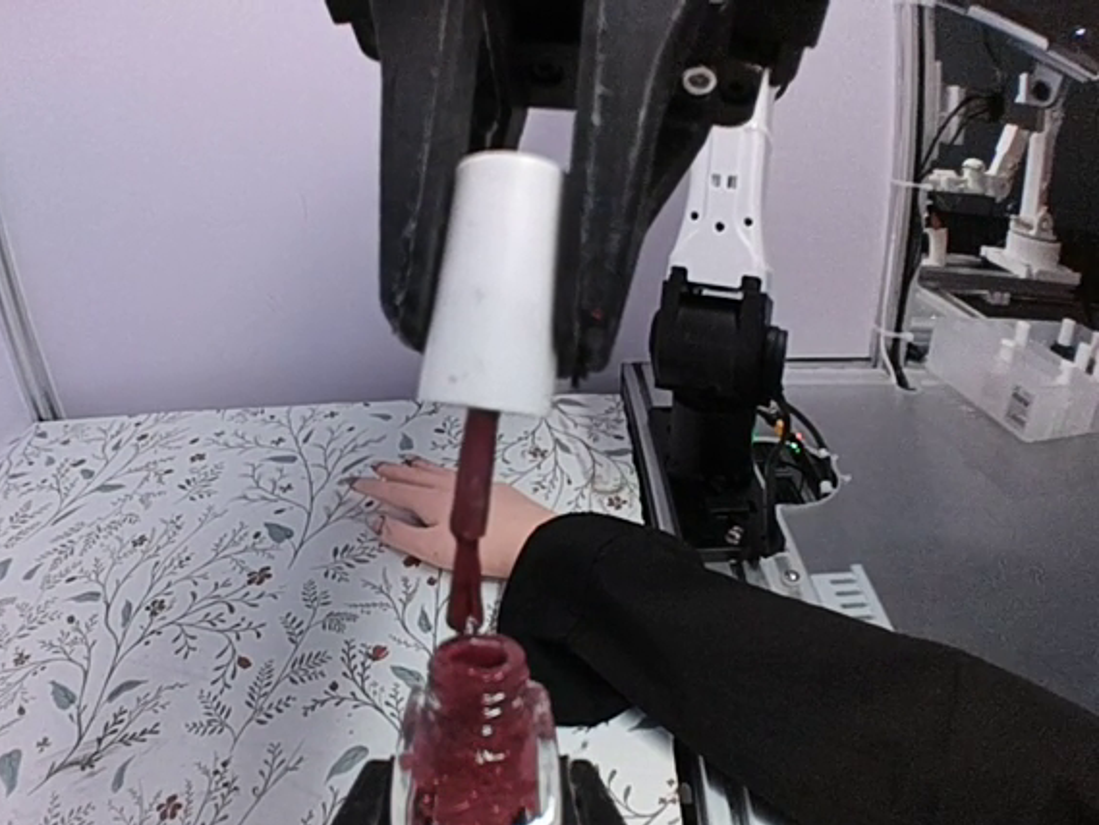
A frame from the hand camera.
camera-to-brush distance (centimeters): 8
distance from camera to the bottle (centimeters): 7
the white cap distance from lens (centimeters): 7
